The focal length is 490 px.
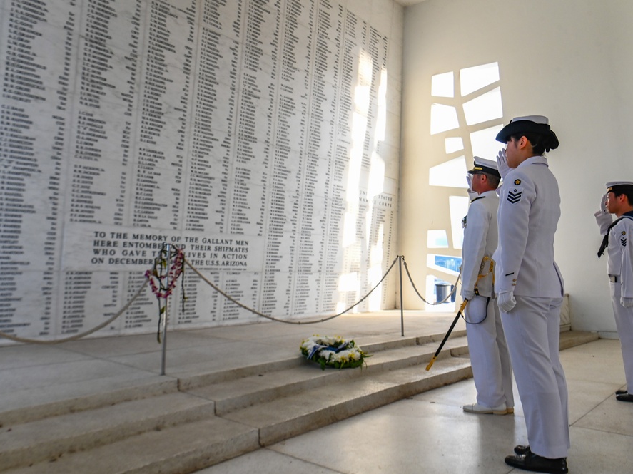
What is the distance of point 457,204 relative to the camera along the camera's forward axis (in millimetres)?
8581

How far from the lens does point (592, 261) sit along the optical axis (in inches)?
294

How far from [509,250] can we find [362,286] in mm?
5653

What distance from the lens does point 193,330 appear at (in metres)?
5.51

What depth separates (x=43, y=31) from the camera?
14.7 feet

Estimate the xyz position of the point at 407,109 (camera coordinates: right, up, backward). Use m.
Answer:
(1.75, 2.44, -9.33)

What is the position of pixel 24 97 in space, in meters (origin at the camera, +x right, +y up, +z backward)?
(-2.65, 1.27, -4.35)

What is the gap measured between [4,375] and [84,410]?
2.90 feet

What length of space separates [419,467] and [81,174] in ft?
13.1

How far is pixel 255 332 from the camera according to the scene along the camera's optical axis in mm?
5447

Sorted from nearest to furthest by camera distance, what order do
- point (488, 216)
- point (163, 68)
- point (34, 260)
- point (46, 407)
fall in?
point (46, 407), point (488, 216), point (34, 260), point (163, 68)

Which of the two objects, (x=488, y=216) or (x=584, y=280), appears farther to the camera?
(x=584, y=280)

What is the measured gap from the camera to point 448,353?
5.25 meters

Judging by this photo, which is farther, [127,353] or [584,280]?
[584,280]

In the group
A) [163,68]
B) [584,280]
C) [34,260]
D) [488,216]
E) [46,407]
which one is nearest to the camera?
[46,407]

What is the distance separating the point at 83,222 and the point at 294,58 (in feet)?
12.6

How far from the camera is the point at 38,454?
7.39ft

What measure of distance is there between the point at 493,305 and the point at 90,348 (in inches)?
133

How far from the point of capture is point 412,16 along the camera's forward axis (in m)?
9.57

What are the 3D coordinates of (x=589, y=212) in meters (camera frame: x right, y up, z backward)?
(4.17, 0.38, -7.51)

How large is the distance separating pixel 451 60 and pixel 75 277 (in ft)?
24.2

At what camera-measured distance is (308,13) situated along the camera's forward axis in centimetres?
727

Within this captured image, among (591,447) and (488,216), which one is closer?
(591,447)
